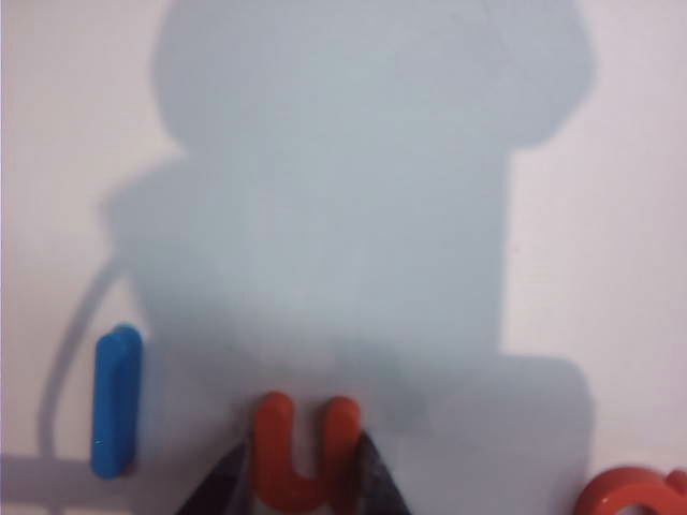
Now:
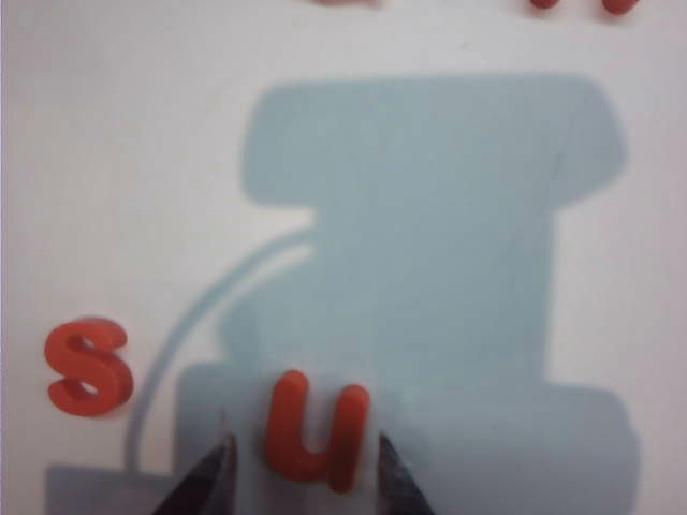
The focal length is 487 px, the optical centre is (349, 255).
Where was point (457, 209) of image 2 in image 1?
out of view
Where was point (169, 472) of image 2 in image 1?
out of view
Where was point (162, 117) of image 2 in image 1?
out of view
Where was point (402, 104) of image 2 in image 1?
out of view
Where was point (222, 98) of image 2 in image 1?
out of view
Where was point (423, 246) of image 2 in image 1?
out of view
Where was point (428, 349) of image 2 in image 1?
out of view
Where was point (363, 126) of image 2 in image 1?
out of view
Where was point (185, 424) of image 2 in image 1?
out of view
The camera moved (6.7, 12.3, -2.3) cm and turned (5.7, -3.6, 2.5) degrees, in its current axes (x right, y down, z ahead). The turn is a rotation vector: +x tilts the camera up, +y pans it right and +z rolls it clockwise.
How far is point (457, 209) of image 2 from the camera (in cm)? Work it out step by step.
In image 1: out of view, so can't triangulate
Depth ≈ 10.6 cm
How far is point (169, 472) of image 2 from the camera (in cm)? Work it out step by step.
In image 1: out of view, so can't triangulate
Depth ≈ 12.1 cm
